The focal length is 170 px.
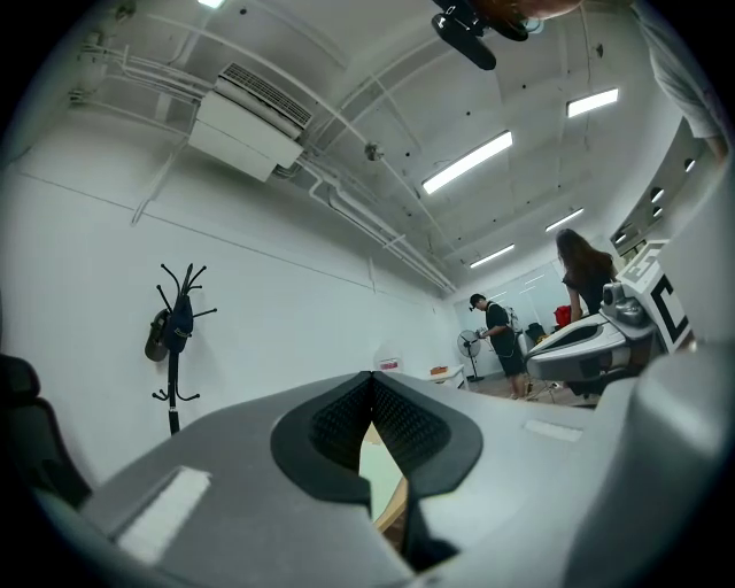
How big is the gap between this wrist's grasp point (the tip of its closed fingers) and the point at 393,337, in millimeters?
2330

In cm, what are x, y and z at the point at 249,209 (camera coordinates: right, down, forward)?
(-113.3, -75.7, 135.6)

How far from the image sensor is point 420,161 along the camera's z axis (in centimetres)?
217.9

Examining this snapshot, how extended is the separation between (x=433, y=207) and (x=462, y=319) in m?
3.379

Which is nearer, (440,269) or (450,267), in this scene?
(440,269)

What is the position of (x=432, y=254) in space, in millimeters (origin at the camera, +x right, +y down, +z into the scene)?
(1457, -832, 3886)

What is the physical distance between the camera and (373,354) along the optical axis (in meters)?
1.901

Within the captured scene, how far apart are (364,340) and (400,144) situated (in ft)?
8.433

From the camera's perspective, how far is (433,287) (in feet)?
16.090

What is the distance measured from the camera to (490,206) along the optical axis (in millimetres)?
3185

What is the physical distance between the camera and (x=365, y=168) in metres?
2.224

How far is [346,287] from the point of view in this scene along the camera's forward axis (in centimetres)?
199.7

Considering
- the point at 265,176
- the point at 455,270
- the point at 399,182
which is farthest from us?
the point at 455,270

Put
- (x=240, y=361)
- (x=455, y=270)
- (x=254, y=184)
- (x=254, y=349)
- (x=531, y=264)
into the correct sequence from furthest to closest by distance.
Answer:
(x=455, y=270)
(x=531, y=264)
(x=254, y=184)
(x=254, y=349)
(x=240, y=361)

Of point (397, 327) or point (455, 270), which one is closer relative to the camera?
point (397, 327)

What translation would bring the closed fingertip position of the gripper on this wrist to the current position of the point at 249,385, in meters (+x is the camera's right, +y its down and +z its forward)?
(-0.769, 0.553, 0.777)

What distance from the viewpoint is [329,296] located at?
5.703 ft

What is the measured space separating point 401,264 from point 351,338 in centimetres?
232.9

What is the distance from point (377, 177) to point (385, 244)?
107.1cm

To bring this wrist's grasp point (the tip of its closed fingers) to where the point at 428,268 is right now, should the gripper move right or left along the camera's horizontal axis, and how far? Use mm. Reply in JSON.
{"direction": "right", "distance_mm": 1175}

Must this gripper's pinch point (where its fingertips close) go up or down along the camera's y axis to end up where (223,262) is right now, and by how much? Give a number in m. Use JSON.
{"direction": "up", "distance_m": 0.254}

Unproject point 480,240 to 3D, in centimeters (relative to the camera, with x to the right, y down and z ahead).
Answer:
(286.0, -127.8, 396.4)

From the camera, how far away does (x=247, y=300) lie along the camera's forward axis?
3.590ft

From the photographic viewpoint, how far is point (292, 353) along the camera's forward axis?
3.965 ft

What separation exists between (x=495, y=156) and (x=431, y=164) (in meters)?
1.235

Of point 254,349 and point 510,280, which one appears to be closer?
point 254,349

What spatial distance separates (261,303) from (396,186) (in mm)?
2399
